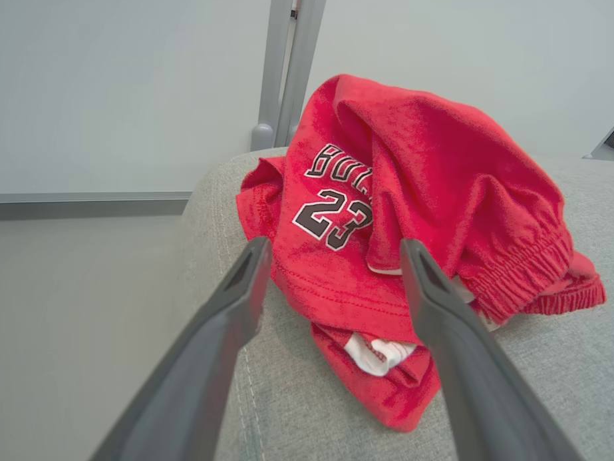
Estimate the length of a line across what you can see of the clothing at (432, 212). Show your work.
Physical size ≈ 12.5 cm
Edge pixels: (291, 307), (524, 152)
Size in the image = √((524 − 291)² + (307 − 152)²) = 280 px
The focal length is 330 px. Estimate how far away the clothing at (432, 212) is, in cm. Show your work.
Distance = focal length × physical size / size in the image = 330 × 12.5 / 280 = 14.7 cm
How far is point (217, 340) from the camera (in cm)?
7.1
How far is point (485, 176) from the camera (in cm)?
14.7
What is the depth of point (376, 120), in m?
0.153
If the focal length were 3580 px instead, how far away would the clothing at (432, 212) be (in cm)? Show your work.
Distance = focal length × physical size / size in the image = 3580 × 12.5 / 280 = 159.8 cm
